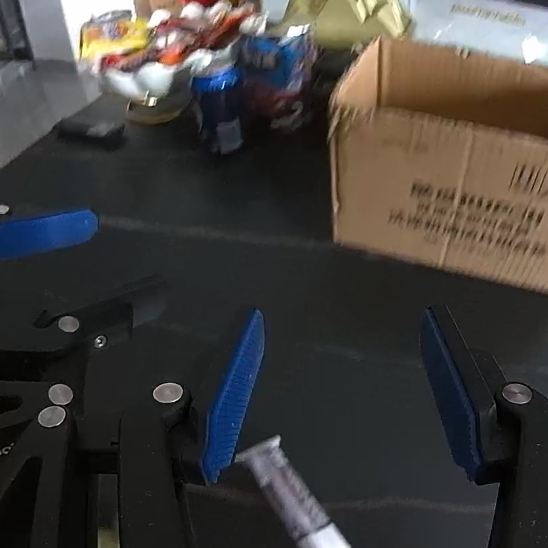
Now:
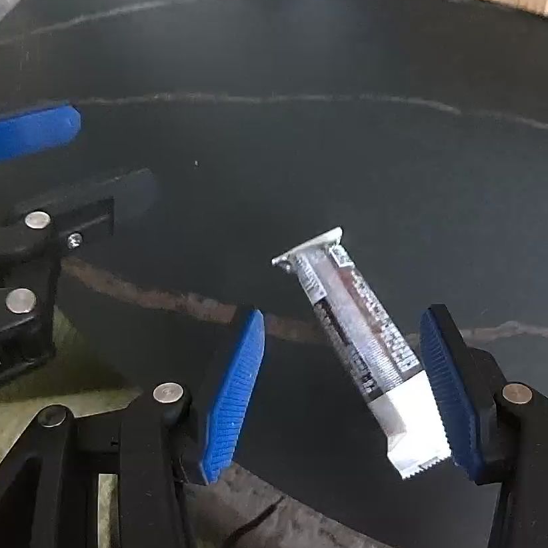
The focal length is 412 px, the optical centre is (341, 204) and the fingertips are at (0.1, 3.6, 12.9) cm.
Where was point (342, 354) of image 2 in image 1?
[279, 514]
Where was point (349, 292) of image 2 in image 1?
[284, 480]
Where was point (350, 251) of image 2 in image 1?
[285, 452]
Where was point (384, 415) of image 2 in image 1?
out of view
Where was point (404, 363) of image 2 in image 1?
[319, 520]
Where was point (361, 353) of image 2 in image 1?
[291, 514]
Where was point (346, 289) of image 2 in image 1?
[282, 478]
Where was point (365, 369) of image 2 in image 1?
[294, 523]
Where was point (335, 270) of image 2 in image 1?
[275, 467]
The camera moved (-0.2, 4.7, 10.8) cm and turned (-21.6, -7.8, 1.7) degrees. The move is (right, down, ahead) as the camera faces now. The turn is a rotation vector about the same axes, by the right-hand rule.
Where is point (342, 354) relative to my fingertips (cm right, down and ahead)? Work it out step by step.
In image 1: (279, 514)
Lens distortion: too large to triangulate
Estimated depth: about 14.9 cm
Right of the camera: about 0.0 cm
Down from the camera: about 5.7 cm
From the fingertips = (right, down, depth) - fingertips = (0.0, 5.7, 14.9) - (0.1, 3.6, 12.9) = (-0.1, 2.1, 2.0) cm
Between the fingers? no
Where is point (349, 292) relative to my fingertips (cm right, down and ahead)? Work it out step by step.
In image 1: (284, 480)
Lens distortion: too large to triangulate
Estimated depth: about 15.8 cm
Right of the camera = (x - centre x) * depth / focal length = (349 - 341) * 15.8 / 412 = 0.3 cm
Down from the camera = (y - centre y) * depth / focal length = (292 - 204) * 15.8 / 412 = 3.4 cm
From the fingertips = (right, down, depth) - fingertips = (0.3, 3.4, 15.8) - (0.1, 3.6, 12.9) = (0.2, -0.2, 2.9) cm
Between the fingers? no
